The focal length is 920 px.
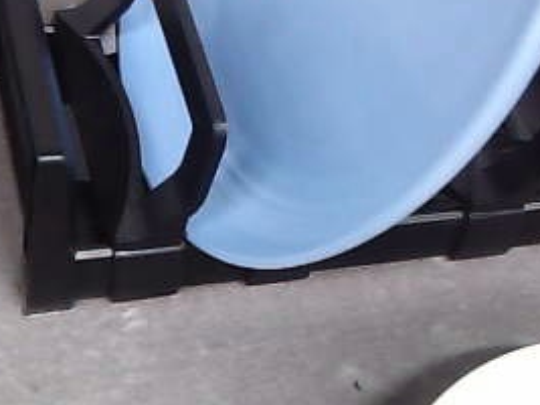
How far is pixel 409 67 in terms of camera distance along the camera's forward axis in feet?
0.866

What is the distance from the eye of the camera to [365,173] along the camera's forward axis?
10.52 inches

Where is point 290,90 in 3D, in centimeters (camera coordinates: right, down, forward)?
(0.6, -3.7, 31.4)

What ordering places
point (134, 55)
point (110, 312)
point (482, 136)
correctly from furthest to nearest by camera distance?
point (134, 55)
point (110, 312)
point (482, 136)

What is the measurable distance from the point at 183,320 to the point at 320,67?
0.316ft

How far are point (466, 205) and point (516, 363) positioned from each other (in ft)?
0.222

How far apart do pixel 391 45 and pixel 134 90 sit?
112 mm

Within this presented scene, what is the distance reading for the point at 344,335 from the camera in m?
0.330

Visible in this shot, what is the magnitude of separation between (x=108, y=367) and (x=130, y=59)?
12.1 centimetres

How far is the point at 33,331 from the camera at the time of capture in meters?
0.298

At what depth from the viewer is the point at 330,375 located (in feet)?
1.045

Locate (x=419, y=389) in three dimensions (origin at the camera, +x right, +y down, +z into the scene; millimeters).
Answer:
(53, 66, 325)

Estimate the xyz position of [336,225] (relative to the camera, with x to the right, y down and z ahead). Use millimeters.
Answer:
(19, 7, 260)

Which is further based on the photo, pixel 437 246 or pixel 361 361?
pixel 437 246

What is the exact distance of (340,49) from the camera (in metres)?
0.294

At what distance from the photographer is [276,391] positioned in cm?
30.9

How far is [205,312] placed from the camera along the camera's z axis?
12.62 inches

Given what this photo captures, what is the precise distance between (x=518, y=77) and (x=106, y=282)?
15.2cm

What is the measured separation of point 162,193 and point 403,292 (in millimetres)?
105

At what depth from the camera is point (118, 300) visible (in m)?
0.312

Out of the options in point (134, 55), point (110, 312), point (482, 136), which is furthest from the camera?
point (134, 55)

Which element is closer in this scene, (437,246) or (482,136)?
(482,136)

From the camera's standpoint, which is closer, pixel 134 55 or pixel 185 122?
pixel 185 122
